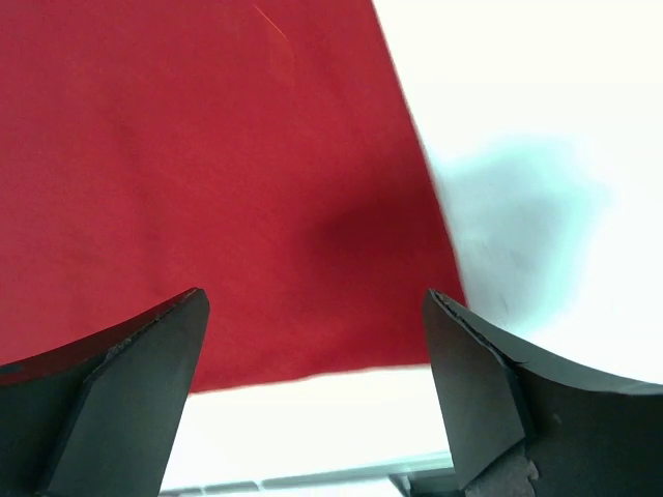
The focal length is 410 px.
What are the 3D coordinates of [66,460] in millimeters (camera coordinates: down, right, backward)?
(37, -47, -72)

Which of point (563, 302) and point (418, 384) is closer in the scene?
point (563, 302)

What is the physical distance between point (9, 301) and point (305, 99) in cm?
26.3

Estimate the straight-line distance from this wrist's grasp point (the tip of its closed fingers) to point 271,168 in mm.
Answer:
78

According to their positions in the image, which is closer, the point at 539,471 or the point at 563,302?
the point at 539,471

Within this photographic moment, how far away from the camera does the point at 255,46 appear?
0.17 metres

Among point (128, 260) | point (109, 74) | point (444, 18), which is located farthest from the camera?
point (128, 260)

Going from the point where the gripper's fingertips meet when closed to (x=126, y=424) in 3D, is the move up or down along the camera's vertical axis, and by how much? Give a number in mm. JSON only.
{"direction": "down", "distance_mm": 22}

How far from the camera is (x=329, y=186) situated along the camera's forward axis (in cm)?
19.5

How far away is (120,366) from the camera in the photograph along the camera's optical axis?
8.9 cm

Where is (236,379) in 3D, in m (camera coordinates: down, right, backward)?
(0.086, -0.065, -0.278)

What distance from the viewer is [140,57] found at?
0.18m

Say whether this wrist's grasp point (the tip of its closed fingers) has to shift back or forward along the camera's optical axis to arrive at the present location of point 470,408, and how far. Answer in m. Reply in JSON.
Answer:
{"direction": "back", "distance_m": 0.048}

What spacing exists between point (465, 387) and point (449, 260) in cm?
10.4

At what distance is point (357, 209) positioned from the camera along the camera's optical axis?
198mm

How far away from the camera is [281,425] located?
292mm

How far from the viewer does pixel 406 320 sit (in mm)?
224

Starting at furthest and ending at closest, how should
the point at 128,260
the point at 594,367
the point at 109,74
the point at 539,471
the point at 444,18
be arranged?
the point at 128,260, the point at 594,367, the point at 109,74, the point at 444,18, the point at 539,471

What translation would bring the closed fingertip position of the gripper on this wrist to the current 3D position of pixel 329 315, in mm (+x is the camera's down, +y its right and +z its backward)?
(18, 5, -84)

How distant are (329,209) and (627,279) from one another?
5.64 inches

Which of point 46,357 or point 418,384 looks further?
point 418,384

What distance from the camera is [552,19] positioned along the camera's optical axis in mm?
145

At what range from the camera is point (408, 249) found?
20.3cm

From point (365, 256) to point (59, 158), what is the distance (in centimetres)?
17.4

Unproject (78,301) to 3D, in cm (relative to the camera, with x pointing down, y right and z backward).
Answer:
(3.2, -17.1, -27.1)

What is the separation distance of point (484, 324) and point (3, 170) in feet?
0.88

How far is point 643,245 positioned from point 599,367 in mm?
73
